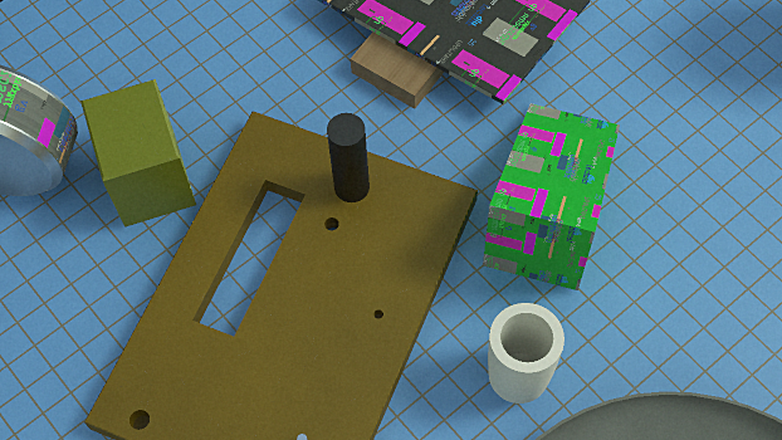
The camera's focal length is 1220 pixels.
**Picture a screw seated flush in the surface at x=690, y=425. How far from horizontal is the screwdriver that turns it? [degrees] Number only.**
63

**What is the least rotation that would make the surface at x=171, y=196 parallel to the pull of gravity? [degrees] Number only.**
0

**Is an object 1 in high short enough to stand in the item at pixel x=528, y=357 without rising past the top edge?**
Yes.

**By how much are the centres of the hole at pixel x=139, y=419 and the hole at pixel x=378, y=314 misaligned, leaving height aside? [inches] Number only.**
5

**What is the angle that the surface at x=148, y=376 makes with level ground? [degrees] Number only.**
0

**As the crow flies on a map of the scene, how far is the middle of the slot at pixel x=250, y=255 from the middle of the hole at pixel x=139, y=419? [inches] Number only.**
4

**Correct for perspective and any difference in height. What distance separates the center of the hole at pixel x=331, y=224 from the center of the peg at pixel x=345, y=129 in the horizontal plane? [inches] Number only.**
1

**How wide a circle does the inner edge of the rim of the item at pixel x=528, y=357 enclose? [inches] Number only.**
1

